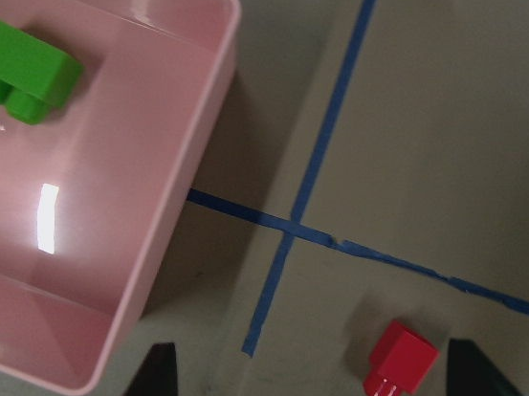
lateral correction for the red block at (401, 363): right
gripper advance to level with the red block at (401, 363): 5.9 inches
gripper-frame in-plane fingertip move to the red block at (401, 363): 3.0 inches right, then 3.3 inches down
